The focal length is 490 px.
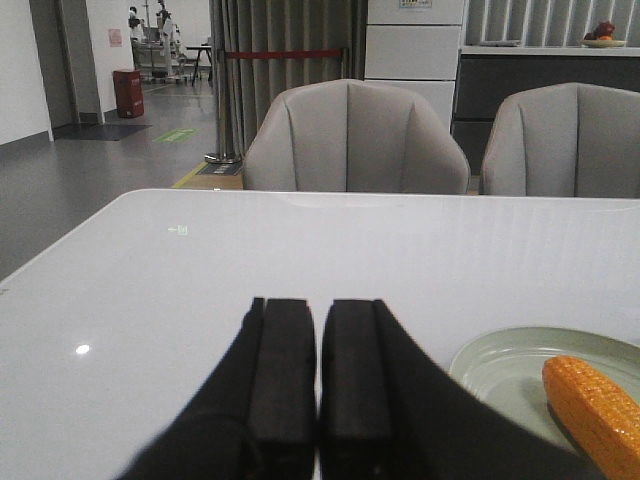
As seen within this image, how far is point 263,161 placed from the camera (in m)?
1.041

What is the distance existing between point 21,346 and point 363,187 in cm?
81.0

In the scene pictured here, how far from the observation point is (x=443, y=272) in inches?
23.46

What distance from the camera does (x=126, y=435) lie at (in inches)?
13.97

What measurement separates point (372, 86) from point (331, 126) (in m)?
0.137

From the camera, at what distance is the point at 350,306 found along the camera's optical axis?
107mm

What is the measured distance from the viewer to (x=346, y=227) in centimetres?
74.4

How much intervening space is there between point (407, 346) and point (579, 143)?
1206 millimetres

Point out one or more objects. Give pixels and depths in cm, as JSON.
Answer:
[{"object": "plate", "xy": [506, 360], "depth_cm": 40.7}, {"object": "corn", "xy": [592, 409], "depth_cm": 31.0}]

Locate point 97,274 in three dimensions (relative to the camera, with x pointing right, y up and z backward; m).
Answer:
(-0.270, -0.069, -0.597)

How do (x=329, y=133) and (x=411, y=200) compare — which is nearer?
(x=411, y=200)

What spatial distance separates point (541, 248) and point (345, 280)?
281 millimetres

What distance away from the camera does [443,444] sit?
0.200 feet

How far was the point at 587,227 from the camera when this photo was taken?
0.736 meters

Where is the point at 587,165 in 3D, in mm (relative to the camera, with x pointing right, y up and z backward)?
(608, 119, -1127)

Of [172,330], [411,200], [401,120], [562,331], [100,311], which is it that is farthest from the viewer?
[401,120]

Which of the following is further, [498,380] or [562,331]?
[562,331]

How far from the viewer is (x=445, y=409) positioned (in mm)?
69
